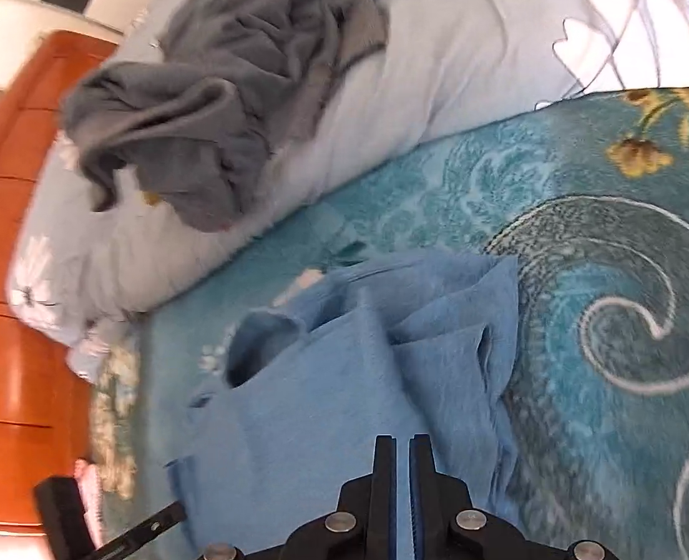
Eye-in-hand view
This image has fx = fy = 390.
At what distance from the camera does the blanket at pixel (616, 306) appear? About 132 millimeters
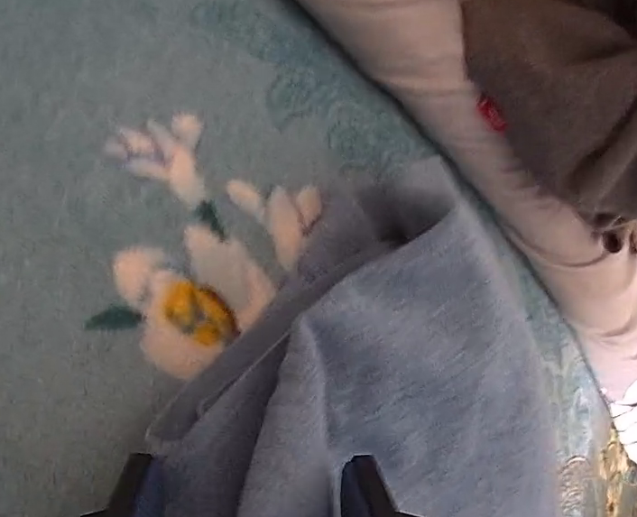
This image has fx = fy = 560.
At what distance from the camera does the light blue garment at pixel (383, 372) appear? About 163 millimeters
